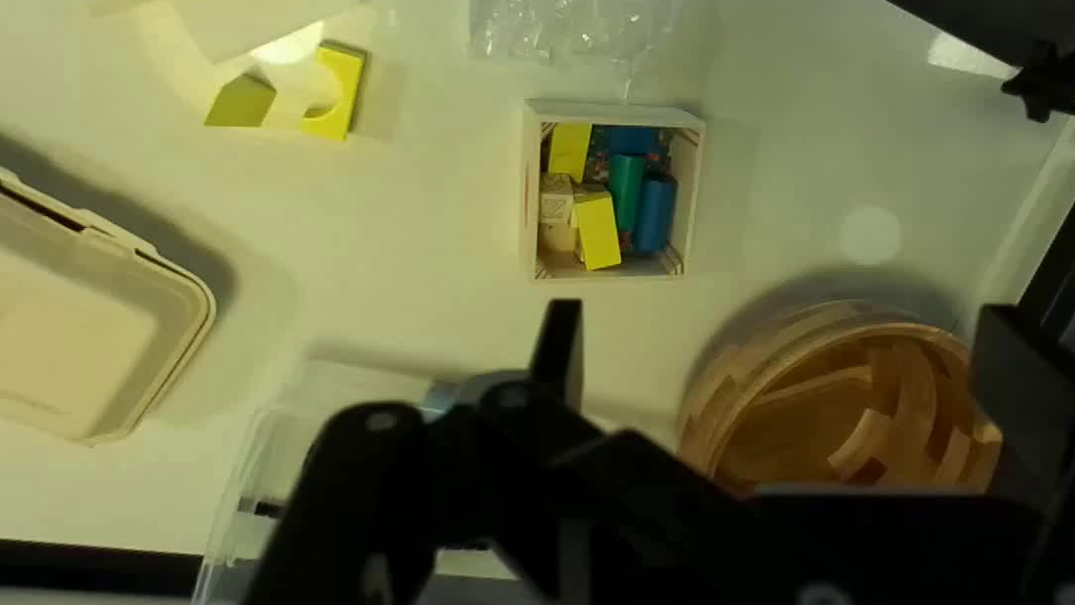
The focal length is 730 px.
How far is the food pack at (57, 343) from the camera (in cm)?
47.1
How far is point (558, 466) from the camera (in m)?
0.093
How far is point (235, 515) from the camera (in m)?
0.604
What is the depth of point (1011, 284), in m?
0.816
